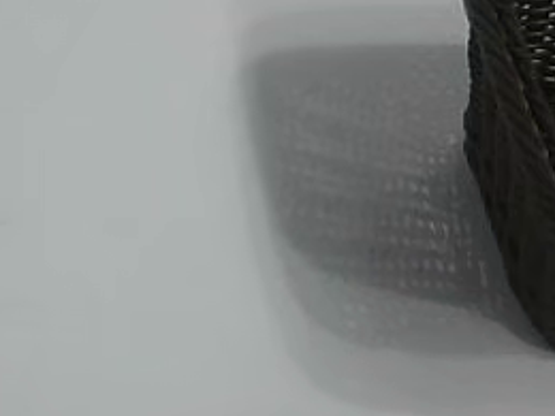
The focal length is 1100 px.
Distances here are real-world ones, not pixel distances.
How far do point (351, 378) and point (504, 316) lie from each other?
74 millimetres

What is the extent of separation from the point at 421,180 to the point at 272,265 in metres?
0.088

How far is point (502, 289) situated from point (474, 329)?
27 millimetres

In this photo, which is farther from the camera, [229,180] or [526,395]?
[229,180]

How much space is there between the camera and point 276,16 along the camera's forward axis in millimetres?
574

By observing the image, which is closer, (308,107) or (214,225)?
(214,225)

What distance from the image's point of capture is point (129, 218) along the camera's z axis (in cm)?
46.9

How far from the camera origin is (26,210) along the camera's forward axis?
1.522 ft

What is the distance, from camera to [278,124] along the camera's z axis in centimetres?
52.1

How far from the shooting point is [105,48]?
0.541m

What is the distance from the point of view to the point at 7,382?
404 millimetres

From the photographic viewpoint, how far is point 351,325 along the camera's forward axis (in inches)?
17.56

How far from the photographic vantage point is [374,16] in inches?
23.00

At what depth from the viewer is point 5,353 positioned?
16.26 inches

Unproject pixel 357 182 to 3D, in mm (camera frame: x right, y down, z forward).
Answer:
(35, -11, 502)

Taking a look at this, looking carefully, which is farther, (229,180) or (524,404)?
(229,180)

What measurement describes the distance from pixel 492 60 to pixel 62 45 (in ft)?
0.699

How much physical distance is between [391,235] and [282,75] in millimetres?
108

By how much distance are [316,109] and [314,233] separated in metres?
0.078

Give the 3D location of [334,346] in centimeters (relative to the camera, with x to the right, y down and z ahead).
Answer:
(2.2, 5.5, 43.8)

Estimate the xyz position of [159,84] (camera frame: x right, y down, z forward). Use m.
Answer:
(-0.057, -0.059, 0.528)
